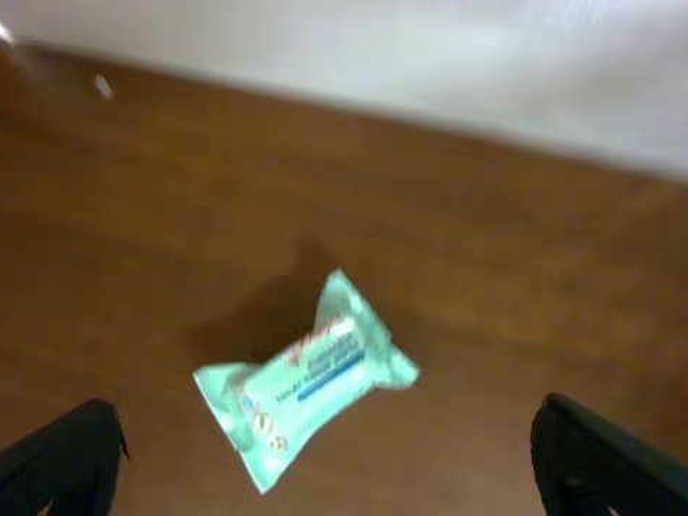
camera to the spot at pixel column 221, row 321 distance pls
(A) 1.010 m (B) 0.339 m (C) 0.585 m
B
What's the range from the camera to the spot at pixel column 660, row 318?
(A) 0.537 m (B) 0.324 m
B
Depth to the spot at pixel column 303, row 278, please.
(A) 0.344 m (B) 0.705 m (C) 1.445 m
A
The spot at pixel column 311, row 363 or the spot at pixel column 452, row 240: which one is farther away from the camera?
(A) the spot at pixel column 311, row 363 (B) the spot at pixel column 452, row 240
B
